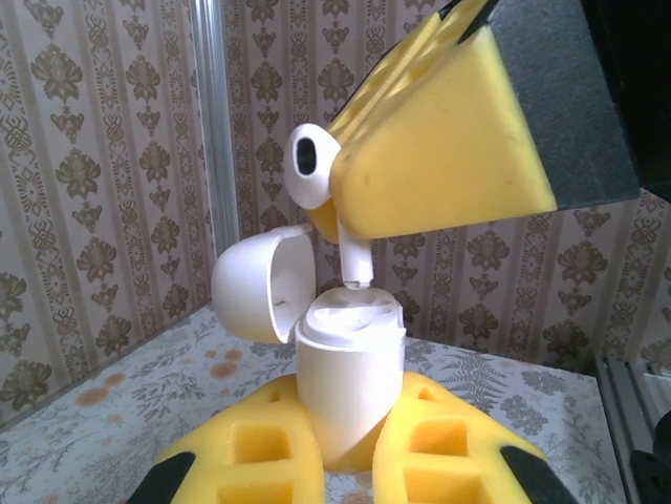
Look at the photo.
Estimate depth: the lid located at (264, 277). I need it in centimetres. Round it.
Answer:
I'd say 7 cm.
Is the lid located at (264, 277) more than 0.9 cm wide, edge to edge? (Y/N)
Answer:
Y
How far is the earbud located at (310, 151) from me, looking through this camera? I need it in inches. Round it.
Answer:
About 3 in from the camera.
